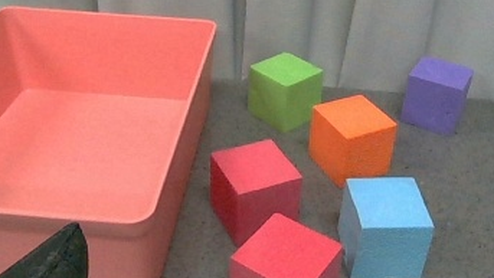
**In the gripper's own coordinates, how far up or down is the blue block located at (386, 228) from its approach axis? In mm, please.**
206mm down

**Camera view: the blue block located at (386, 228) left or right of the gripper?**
right

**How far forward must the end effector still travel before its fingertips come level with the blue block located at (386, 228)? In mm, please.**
262mm

